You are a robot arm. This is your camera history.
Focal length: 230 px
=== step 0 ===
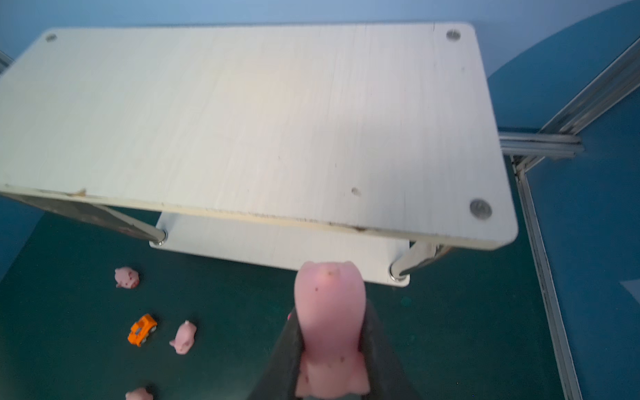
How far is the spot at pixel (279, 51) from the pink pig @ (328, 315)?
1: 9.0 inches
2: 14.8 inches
1
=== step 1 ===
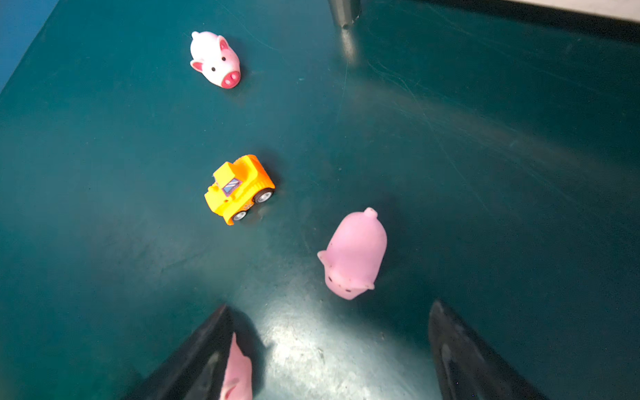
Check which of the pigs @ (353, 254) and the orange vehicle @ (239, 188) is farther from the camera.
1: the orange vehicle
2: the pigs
1
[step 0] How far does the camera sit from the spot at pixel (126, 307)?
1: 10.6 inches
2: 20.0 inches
2
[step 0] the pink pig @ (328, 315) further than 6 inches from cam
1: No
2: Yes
1
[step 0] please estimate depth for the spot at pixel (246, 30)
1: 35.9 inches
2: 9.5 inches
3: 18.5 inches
2
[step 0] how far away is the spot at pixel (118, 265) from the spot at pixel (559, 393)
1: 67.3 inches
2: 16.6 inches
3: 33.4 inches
3
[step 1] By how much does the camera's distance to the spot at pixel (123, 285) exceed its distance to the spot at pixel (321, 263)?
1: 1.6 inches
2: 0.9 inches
1
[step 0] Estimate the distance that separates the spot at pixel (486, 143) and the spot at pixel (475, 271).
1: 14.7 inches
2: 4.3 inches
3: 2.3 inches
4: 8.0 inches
1
